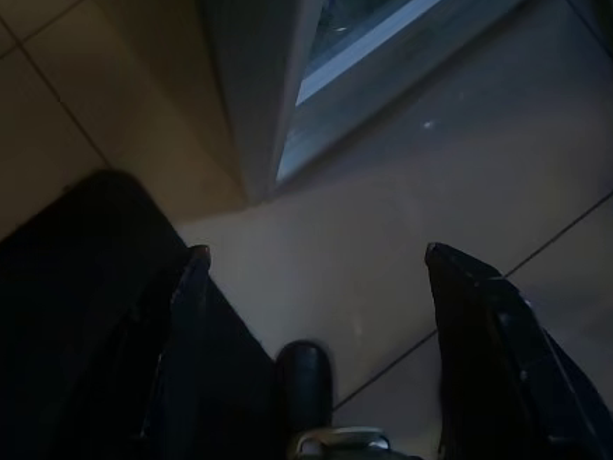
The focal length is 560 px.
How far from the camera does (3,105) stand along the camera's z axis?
645 mm

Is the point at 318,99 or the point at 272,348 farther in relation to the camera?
the point at 272,348

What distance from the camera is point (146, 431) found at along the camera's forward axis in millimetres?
69

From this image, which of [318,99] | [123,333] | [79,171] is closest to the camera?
[123,333]

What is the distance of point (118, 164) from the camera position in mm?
652

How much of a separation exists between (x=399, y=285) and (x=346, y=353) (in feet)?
0.34

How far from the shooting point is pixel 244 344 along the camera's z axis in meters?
0.66

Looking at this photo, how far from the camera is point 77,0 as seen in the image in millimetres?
653

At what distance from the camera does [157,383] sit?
0.07 metres

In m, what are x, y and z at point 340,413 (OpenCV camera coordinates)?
(0.040, 0.216, 0.666)

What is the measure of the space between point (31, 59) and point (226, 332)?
15.81 inches

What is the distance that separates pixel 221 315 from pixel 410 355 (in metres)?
0.23

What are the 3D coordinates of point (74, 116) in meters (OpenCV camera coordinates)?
(-0.277, -0.136, 0.650)

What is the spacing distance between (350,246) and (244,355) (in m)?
0.18

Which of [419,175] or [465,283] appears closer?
[465,283]

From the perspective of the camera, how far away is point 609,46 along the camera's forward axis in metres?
0.70

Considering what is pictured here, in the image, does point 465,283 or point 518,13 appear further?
point 518,13

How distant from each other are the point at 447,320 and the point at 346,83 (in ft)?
1.01

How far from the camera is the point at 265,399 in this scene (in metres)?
0.66

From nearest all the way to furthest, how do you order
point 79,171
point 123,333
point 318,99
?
point 123,333 < point 318,99 < point 79,171

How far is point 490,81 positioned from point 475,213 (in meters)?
0.16

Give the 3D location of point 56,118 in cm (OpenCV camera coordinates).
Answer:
(-29.8, -13.4, 64.9)

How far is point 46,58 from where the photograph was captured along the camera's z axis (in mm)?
649
